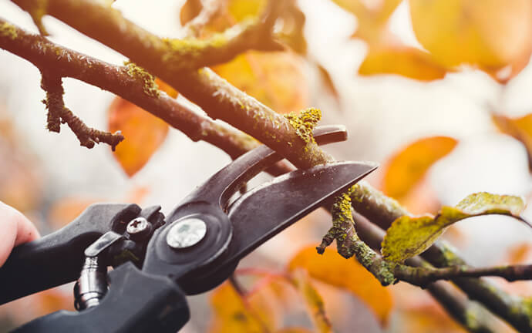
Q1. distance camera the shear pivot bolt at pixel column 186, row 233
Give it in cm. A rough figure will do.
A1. About 17cm.

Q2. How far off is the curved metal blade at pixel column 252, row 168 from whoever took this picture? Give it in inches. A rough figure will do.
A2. About 7in.

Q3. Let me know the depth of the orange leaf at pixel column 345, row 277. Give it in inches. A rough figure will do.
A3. That's 10in.

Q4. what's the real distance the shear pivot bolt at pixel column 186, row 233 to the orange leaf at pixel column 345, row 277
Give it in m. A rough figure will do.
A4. About 0.11m, straight-line.

